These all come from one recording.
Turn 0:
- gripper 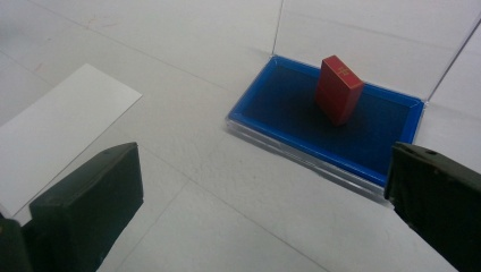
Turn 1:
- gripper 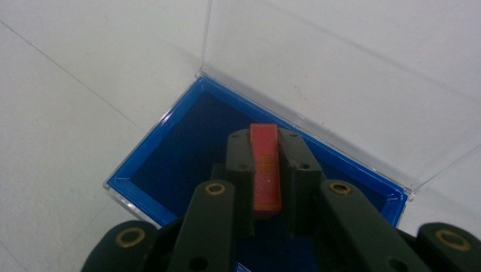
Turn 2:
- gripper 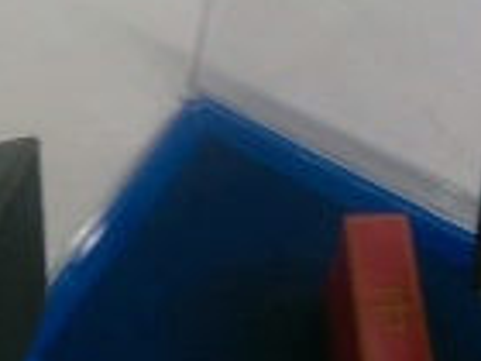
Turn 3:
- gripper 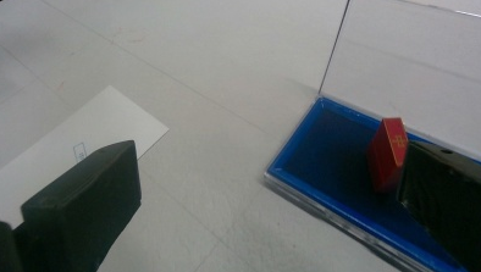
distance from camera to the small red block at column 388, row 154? 15.6 cm
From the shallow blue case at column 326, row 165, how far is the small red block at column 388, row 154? 4.5 cm
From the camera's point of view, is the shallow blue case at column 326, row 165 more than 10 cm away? Yes
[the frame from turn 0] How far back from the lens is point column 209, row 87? 25.0 cm
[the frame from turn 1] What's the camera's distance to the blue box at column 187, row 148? 13.6 cm
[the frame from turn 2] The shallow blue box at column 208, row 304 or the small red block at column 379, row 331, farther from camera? The shallow blue box
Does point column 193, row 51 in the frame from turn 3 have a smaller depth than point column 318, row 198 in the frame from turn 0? No
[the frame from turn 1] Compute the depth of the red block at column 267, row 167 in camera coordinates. 9.3 cm
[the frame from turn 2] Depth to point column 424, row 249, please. 17.1 cm
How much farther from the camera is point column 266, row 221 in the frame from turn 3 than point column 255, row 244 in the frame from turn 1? 7.5 cm
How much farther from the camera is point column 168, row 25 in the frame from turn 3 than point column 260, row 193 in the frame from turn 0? 15.6 cm
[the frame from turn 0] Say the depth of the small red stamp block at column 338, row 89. 17.0 cm
